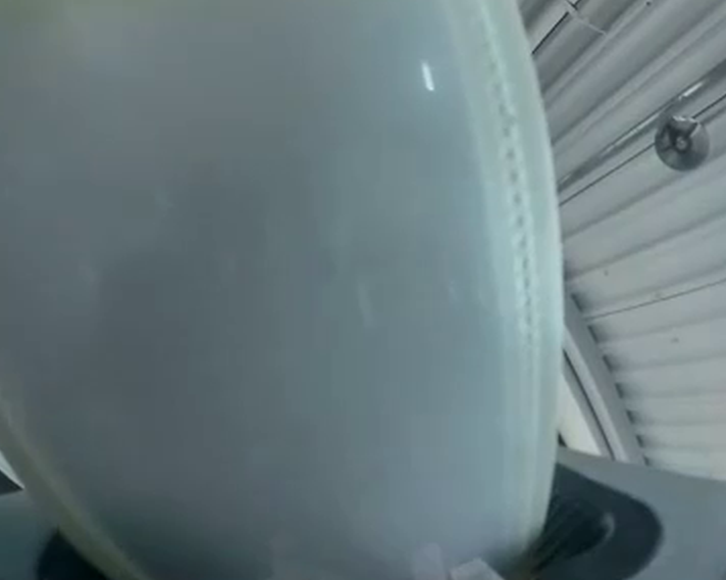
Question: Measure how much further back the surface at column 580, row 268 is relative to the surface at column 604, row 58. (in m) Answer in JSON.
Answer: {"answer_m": 0.66}

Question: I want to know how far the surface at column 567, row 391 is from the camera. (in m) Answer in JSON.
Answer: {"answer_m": 1.67}

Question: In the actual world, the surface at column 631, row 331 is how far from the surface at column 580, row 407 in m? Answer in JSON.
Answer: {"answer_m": 0.56}

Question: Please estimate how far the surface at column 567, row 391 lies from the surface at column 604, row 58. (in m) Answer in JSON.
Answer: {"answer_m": 1.82}

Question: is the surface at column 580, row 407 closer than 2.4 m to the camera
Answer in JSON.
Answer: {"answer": true}

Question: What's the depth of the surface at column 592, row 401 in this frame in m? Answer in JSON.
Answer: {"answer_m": 1.65}

